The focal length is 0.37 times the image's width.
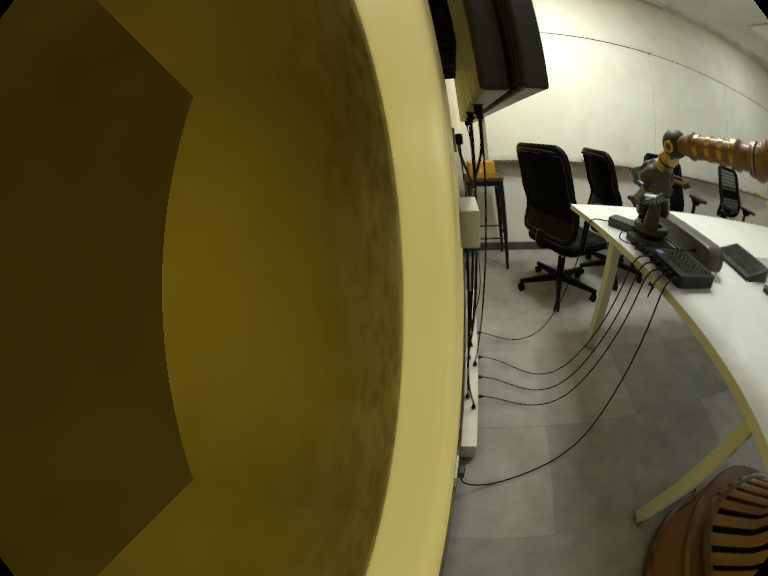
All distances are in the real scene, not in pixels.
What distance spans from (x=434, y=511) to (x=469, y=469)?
1.135m

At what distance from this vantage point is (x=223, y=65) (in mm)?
97

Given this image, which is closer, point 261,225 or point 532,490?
point 261,225

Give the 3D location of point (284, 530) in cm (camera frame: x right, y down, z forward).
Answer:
(-6.7, 16.3, 13.2)

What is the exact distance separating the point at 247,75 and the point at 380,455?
42.3 centimetres

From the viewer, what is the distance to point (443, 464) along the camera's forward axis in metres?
0.077

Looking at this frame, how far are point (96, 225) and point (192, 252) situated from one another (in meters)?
0.045

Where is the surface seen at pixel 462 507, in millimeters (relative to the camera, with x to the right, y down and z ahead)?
(287, 803, 788)

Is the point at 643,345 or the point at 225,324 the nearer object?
the point at 225,324

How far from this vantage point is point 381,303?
0.360m

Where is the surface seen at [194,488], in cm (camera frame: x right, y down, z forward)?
(-8.3, 8.8, 8.2)

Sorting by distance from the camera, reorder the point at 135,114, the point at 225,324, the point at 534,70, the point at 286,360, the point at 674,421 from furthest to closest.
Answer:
the point at 674,421 → the point at 534,70 → the point at 286,360 → the point at 225,324 → the point at 135,114

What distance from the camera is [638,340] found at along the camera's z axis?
1215 mm

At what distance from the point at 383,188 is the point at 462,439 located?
3.203 feet

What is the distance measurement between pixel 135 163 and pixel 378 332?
0.308m

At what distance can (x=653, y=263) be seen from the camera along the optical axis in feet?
1.976

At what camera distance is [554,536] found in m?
0.579

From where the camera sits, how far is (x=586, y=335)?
138.7 cm

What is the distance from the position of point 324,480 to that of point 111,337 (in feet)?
0.652

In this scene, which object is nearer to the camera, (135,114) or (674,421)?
(135,114)

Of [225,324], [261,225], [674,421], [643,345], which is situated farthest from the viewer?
[643,345]

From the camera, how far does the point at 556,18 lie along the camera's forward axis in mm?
1279

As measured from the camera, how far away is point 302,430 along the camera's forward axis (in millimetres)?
173
